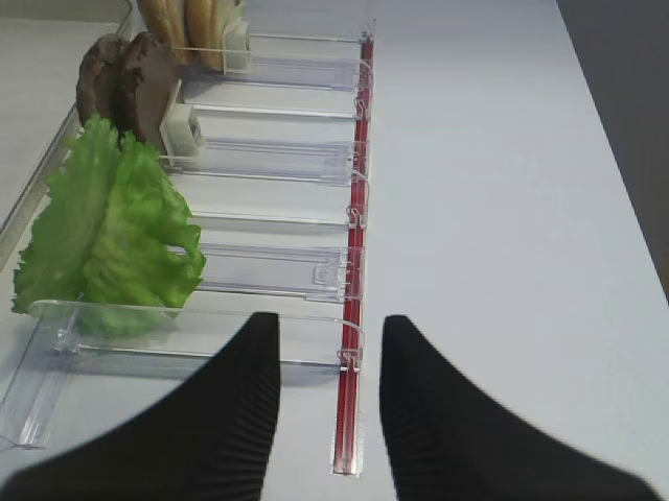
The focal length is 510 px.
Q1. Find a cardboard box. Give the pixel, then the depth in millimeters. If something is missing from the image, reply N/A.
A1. N/A

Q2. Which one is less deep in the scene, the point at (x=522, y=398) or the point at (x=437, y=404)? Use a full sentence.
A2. Measured from the camera, the closer of the point at (x=522, y=398) and the point at (x=437, y=404) is the point at (x=437, y=404).

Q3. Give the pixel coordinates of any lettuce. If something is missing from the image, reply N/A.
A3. (x=106, y=231)

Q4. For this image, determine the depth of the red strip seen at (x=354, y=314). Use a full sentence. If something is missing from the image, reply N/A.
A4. In this image, the depth of the red strip seen at (x=354, y=314) is roughly 255 millimeters.

